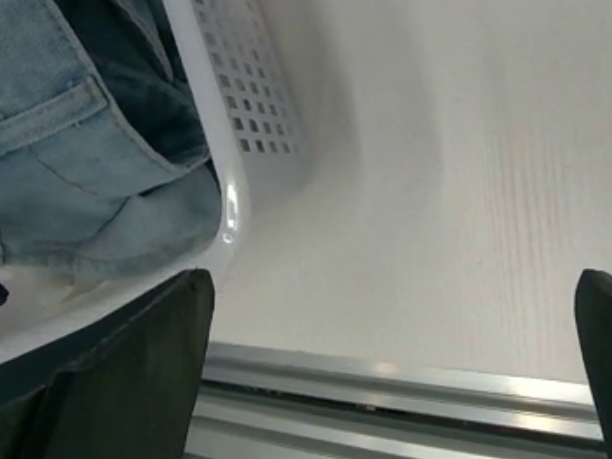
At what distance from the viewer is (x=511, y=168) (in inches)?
12.59

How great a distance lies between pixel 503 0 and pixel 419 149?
0.279ft

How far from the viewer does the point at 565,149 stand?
30.2cm

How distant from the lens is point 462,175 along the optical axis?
33.7cm

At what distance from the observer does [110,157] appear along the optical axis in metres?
0.293

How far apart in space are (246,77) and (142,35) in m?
0.052

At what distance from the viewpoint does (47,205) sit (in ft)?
1.060

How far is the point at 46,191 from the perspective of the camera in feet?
1.018

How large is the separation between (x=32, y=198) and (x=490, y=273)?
0.215 m

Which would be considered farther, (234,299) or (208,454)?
(208,454)

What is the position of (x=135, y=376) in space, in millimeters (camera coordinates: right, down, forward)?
(-26, 23, 112)

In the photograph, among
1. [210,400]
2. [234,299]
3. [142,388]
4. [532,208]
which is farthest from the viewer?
[210,400]

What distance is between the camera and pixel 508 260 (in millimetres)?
329

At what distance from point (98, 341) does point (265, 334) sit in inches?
13.10

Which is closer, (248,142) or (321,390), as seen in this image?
(248,142)

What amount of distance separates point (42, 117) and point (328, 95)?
0.514 ft

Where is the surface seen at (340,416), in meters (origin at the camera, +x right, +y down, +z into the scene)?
(0.022, 0.111, 0.415)

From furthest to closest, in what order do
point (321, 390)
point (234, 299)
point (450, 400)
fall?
point (234, 299) > point (321, 390) > point (450, 400)

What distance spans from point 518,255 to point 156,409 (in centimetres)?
24.1

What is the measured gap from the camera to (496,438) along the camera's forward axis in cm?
35.4

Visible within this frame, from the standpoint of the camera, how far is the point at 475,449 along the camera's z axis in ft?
1.174

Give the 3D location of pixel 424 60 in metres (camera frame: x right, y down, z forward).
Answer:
(0.060, -0.086, 0.340)

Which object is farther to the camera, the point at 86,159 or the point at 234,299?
the point at 234,299
